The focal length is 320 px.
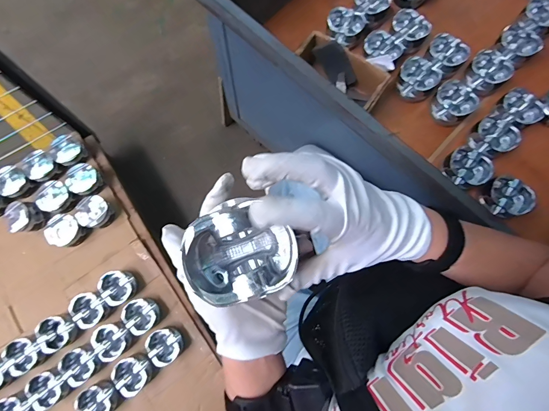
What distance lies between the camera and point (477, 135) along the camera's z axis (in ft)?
2.198

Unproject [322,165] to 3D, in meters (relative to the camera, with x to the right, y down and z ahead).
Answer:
(0.035, -0.030, 0.237)

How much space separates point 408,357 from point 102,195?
0.913 meters

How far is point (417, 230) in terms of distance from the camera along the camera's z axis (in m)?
0.285

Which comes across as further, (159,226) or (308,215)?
(159,226)

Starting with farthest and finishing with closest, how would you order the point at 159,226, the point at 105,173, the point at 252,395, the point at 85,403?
the point at 159,226, the point at 105,173, the point at 85,403, the point at 252,395

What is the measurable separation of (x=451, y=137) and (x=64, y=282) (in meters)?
1.075

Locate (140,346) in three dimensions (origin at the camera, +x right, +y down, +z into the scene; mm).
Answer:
(-347, 363, 837)

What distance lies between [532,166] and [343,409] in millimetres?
687

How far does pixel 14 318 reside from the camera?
2.895 ft

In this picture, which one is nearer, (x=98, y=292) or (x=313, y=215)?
(x=313, y=215)

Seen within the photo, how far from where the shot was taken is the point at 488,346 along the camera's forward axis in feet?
0.741

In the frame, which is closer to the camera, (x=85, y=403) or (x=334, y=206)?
(x=334, y=206)

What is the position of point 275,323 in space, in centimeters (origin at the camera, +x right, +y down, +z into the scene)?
(0.1, 10.8, 29.7)

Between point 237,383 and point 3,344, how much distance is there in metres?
0.912

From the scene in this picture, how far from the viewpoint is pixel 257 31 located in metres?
0.531

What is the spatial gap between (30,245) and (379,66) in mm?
1036

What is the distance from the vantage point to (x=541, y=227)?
681mm

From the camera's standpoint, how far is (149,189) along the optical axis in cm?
111.7

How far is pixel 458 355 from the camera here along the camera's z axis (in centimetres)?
23.4

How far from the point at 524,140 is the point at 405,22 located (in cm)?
37.1

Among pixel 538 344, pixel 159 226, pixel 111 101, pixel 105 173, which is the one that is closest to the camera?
pixel 538 344

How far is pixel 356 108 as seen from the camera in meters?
0.500
